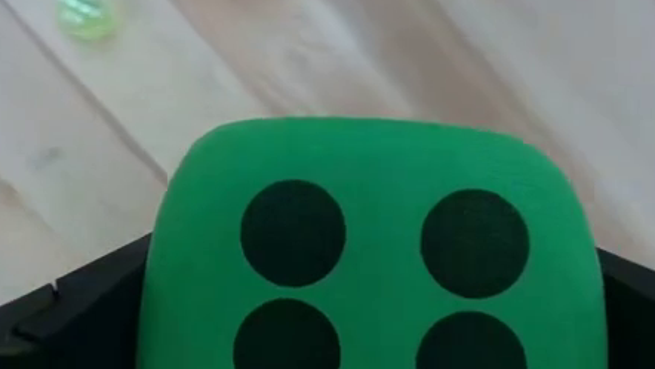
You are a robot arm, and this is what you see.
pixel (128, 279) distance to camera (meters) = 0.077
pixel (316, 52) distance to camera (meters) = 0.183
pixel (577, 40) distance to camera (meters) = 0.201
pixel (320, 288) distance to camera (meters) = 0.071
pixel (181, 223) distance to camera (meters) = 0.074
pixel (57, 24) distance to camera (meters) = 0.166
